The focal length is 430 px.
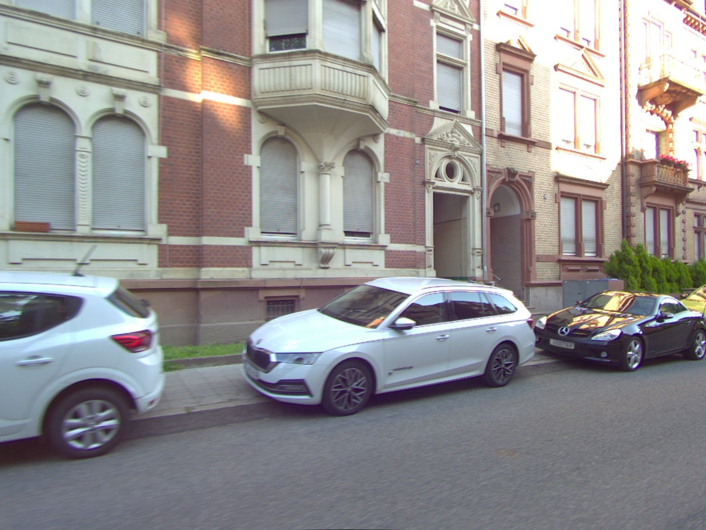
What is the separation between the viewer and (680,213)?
20.1 m

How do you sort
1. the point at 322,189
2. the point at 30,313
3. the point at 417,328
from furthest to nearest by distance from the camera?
1. the point at 322,189
2. the point at 417,328
3. the point at 30,313

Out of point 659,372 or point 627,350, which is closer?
point 659,372

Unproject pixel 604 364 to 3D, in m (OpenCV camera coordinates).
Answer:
(4.53, 1.72, 7.84)

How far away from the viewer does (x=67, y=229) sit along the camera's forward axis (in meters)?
7.89

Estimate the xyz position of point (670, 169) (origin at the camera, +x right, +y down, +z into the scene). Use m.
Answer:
(13.83, -4.01, 19.07)

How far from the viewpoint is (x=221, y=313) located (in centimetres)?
909

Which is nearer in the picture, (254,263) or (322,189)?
(254,263)

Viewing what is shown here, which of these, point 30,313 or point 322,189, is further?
point 322,189

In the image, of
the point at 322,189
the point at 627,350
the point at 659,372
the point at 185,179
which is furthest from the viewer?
the point at 322,189

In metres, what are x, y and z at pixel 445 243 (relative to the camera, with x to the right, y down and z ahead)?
(3.05, -0.69, 14.48)

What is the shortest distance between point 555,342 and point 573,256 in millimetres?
9007

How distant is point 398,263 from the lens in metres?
11.5

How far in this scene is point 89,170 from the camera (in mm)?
8328

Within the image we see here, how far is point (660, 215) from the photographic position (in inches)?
754

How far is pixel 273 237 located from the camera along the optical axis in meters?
9.68

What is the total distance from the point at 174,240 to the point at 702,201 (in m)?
24.3

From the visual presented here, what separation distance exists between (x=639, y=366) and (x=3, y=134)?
1174 centimetres

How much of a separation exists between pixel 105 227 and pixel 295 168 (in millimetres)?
4198

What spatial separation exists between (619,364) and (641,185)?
42.6 ft

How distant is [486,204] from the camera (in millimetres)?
15969

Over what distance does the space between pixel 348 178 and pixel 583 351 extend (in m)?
6.44

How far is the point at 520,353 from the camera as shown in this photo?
6777 millimetres
